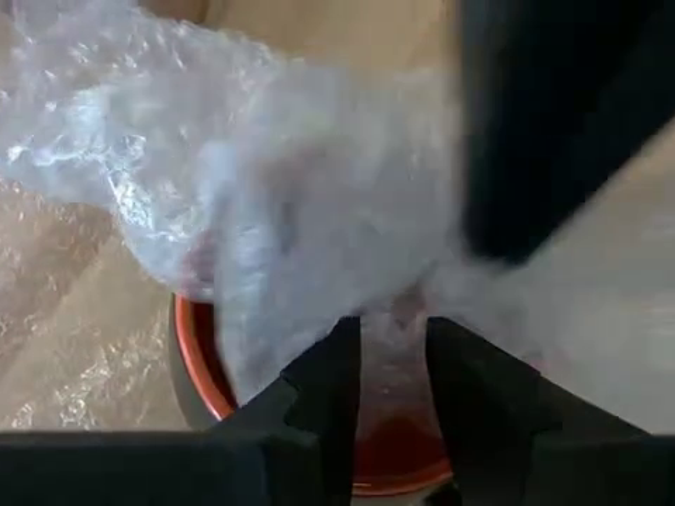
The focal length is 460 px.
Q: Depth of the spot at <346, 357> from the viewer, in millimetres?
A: It's about 83 mm away.
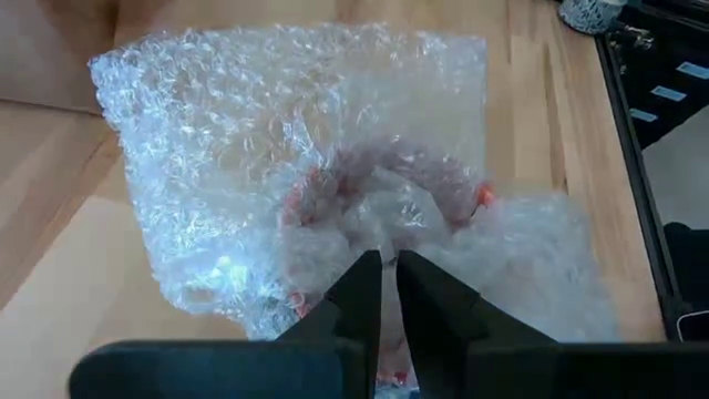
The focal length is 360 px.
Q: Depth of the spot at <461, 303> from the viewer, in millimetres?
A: It's about 71 mm away.
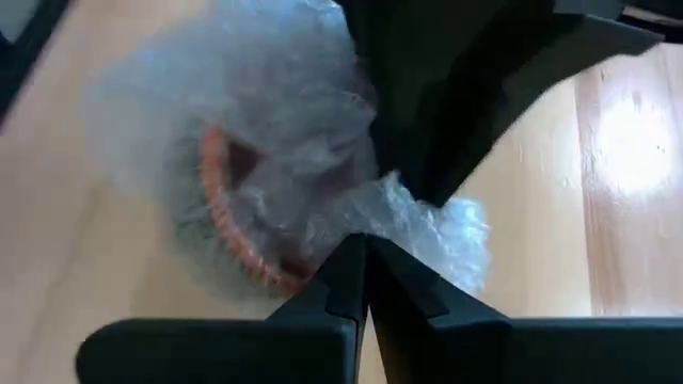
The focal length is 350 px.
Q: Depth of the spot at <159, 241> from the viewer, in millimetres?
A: It's about 163 mm away.
